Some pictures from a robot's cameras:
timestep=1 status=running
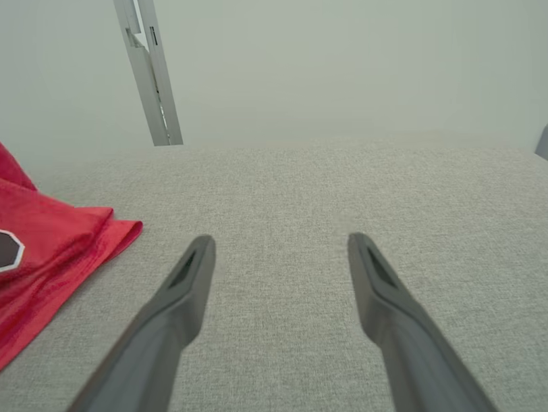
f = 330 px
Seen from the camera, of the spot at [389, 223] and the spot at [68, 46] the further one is the spot at [68, 46].
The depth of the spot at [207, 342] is 203 millimetres.
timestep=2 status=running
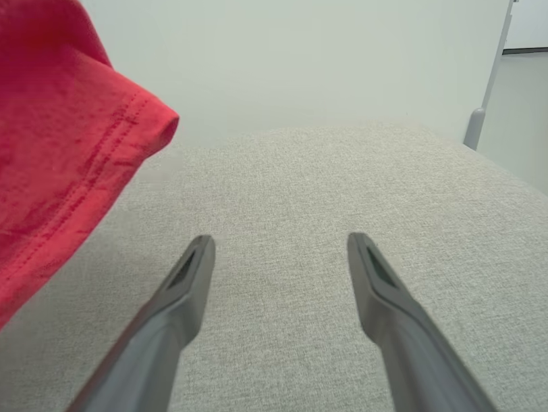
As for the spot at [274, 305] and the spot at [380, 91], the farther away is the spot at [380, 91].
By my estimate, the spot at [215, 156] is 410 millimetres from the camera.
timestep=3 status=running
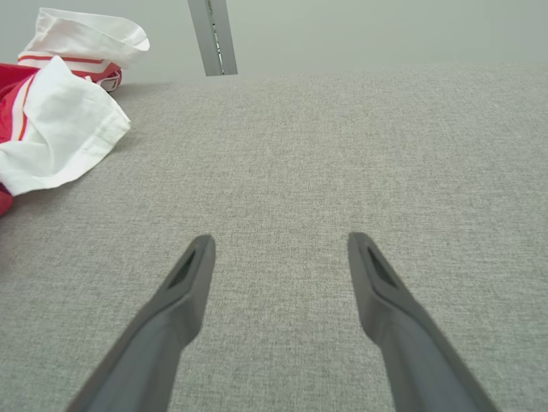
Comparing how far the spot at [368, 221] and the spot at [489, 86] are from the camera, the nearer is the spot at [368, 221].
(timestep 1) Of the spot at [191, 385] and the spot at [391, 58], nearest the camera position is the spot at [191, 385].
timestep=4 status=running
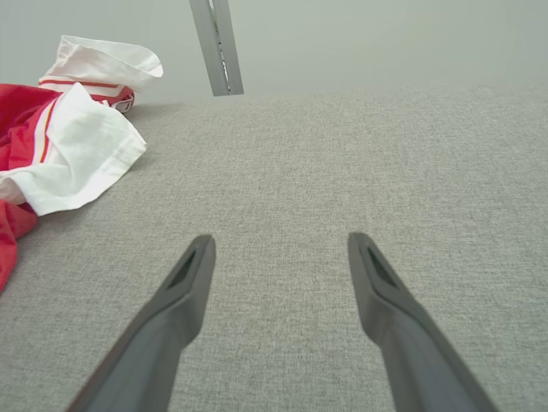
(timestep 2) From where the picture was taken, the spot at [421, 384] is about 62 millimetres away.
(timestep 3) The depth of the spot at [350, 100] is 306 millimetres.
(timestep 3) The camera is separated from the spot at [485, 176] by 212 millimetres.
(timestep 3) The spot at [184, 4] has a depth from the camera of 666 millimetres.
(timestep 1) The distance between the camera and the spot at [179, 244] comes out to 275 millimetres.
